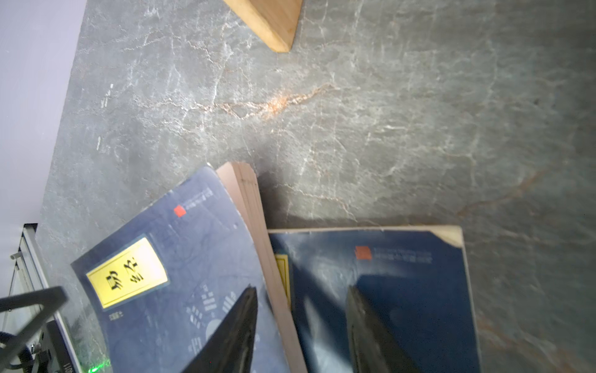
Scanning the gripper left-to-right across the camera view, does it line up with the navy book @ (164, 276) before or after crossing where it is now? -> before
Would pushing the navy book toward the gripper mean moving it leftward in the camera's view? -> no
